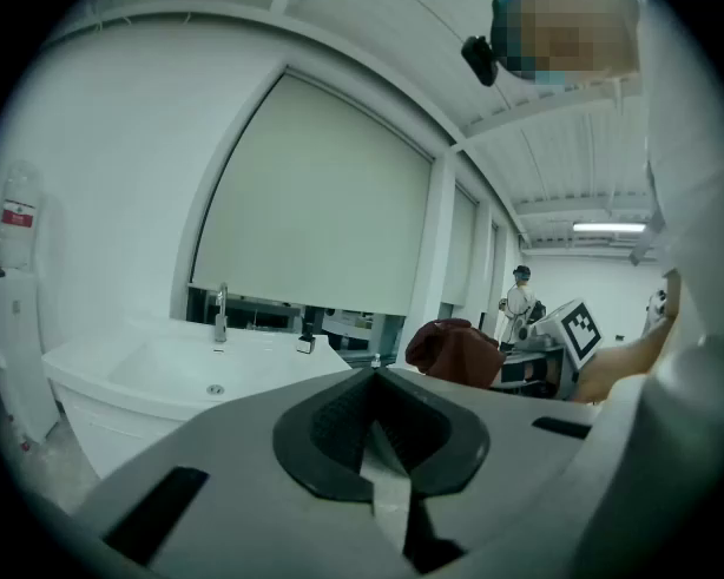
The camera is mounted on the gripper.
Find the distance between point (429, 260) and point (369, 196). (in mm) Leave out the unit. 691
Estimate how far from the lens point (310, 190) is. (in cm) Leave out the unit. 97.5
